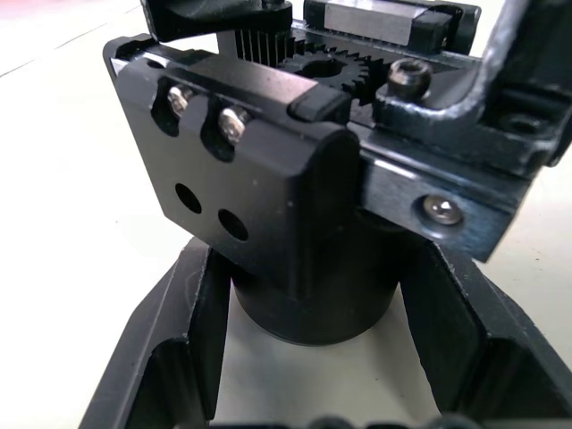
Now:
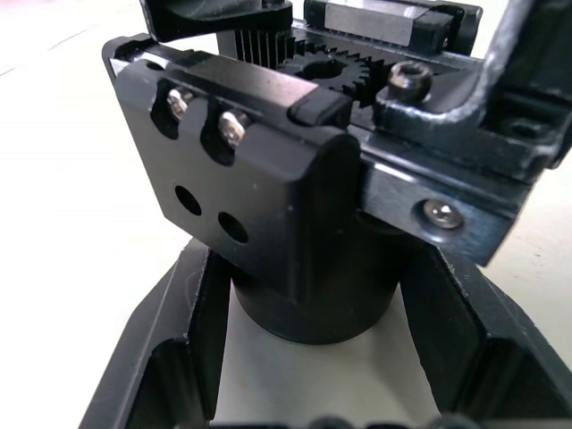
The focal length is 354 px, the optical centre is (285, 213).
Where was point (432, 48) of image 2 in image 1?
[431, 48]
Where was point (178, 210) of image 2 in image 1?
[178, 208]
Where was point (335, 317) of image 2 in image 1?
[336, 316]
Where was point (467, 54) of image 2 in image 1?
[466, 54]
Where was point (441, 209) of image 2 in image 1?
[441, 205]
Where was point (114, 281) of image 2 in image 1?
[114, 280]
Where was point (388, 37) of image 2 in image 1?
[387, 37]
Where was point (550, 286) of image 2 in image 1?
[549, 288]
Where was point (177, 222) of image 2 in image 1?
[177, 221]
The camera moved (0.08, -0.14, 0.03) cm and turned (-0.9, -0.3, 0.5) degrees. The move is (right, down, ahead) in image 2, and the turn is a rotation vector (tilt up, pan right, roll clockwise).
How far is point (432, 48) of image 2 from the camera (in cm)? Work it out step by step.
Same point in image 1: (431, 48)
Lens distortion: small
Without the rotation = (431, 48) rotated by (0.9, 0.3, -0.5) degrees = (433, 40)
Disparity in y = 40 - 48 = -8 px, too small to triangulate
Estimated depth ~ 6.2 cm
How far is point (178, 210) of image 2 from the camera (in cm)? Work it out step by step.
Same point in image 1: (178, 208)
Lens distortion: small
Without the rotation = (178, 208) rotated by (0.9, 0.3, -0.5) degrees = (180, 203)
Disparity in y = 203 - 210 = -7 px, too small to triangulate
Estimated depth ~ 6.1 cm
